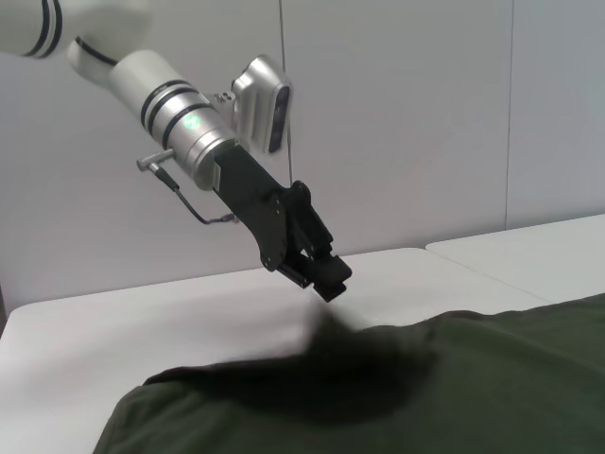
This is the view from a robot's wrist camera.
how far away is the shirt seen at column 454, row 378 from the camera in this shot
=> 0.479 meters
For the point at column 495, row 432 and the table seen at column 189, row 312, whose distance to the camera is larger?
=> the table seen at column 189, row 312
Depth-wise, how much farther is the point at column 434, row 190 than the point at column 21, row 186?
=> 0.216 meters
How far does the camera sit from the point at column 341, row 170?
=> 0.857 meters
